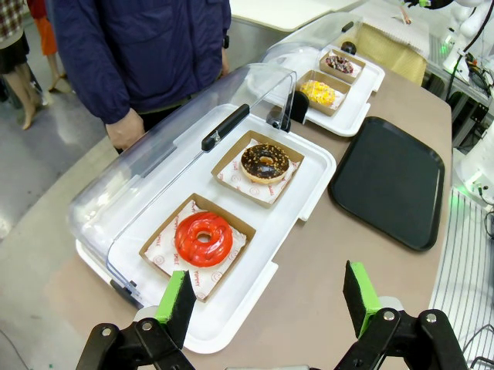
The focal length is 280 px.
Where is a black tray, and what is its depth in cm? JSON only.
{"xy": [388, 179], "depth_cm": 58.5}
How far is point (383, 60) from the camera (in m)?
1.509
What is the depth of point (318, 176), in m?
0.556
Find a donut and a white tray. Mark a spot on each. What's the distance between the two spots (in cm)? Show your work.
Donut: pixel (199, 253), depth ≈ 40.5 cm
White tray: pixel (217, 319), depth ≈ 38.1 cm
Offset in the image plane ≈ 10.0 cm
Depth offset = 40.5 - 38.1 = 2.4 cm
Total distance = √(offset in the image plane² + depth offset²) = √(10.0² + 2.4²) = 10.3 cm
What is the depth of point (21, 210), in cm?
136.4
